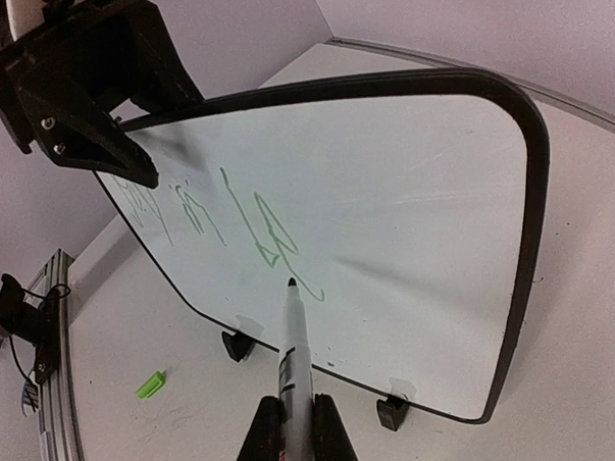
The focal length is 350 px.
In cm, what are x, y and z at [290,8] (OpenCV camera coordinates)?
(-3.3, -44.9, 61.6)

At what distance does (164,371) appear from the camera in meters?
0.349

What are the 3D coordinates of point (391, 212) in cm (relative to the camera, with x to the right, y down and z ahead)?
(2.6, -0.6, 10.8)

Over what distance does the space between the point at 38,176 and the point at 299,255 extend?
63.1 centimetres

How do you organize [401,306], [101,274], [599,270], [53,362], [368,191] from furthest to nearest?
[101,274] > [53,362] > [599,270] > [401,306] > [368,191]

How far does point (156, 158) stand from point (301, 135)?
10.3 centimetres

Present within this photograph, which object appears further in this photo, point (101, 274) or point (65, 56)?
point (101, 274)

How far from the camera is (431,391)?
0.595 ft

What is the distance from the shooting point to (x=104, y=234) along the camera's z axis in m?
0.613

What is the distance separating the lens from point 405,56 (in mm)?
514

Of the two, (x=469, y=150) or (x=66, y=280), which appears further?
(x=66, y=280)

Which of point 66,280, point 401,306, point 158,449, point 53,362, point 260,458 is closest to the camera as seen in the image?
point 260,458

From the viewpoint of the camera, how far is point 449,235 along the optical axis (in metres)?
0.100

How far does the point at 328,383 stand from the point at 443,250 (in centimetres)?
20.1

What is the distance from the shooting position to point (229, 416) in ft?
0.937

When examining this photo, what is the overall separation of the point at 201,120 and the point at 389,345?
0.450 feet

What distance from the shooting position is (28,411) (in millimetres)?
407

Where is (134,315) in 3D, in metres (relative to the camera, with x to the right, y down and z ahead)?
(-0.234, 0.116, 0.427)

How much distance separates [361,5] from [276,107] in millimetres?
575

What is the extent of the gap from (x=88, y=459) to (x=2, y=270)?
1.627ft

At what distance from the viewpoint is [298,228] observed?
14.4 cm

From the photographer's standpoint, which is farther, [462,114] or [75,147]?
[75,147]

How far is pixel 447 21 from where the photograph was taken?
418mm
